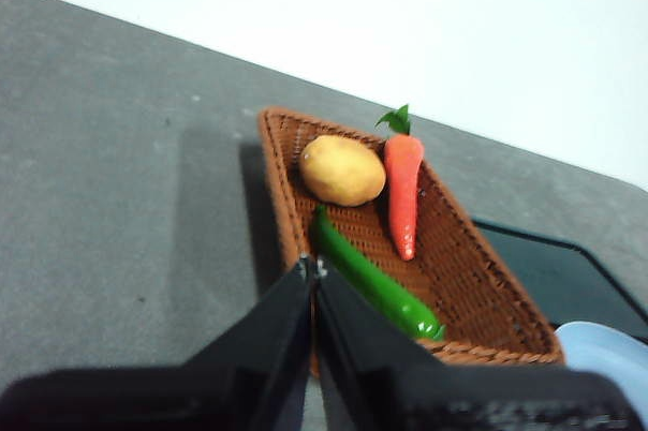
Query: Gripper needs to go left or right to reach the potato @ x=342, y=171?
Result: Right
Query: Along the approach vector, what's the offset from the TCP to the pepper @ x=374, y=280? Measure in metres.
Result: 0.191 m
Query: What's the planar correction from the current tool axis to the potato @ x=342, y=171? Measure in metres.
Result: Right by 0.026 m / down by 0.077 m
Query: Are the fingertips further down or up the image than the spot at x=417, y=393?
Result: Up
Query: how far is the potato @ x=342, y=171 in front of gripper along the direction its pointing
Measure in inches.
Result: 11.8 in
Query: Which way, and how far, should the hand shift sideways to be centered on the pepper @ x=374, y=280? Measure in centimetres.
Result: Right by 4.3 cm
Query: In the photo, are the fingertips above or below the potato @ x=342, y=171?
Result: Below
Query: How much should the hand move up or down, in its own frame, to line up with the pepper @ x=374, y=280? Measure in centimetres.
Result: Down by 12.0 cm
